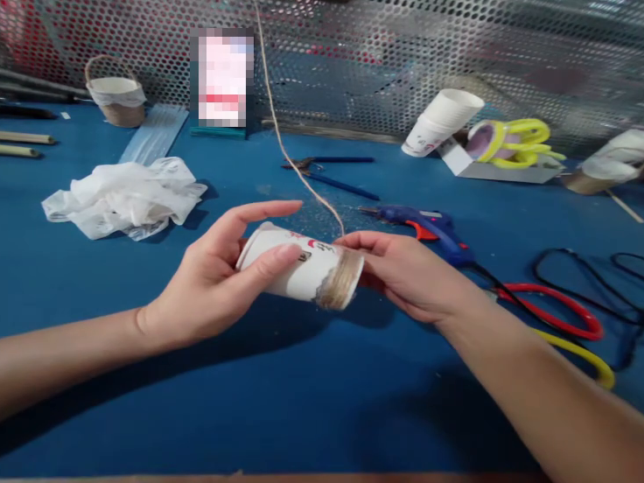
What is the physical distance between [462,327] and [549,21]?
53.3 cm

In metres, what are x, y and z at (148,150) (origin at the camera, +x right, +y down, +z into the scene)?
(-0.250, -0.173, 0.348)

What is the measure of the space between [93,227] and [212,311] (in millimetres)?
211

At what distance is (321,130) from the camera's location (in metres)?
0.505

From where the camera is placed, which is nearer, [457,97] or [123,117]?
[123,117]

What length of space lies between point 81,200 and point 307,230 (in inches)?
9.86

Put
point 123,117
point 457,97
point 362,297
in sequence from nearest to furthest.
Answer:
point 362,297 → point 123,117 → point 457,97

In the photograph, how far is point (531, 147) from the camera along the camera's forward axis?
450 mm

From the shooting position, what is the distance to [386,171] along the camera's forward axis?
46.7 centimetres

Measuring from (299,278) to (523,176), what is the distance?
0.513 metres

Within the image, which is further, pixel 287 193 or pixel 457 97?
pixel 457 97

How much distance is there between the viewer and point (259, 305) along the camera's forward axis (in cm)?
26.4

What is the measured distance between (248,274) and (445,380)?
0.228m

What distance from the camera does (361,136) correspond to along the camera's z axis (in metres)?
0.523

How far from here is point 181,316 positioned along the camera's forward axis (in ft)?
0.504

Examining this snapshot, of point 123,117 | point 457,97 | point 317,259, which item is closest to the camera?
point 317,259

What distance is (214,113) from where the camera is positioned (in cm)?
36.9

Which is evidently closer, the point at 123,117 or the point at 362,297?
the point at 362,297

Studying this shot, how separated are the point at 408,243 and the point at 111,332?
0.703 ft

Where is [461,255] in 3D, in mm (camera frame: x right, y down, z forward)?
(151, 18, 346)

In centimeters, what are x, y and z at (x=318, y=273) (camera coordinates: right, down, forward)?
(-0.4, 2.5, 18.1)

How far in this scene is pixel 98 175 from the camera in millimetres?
248

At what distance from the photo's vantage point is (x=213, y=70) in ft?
1.170
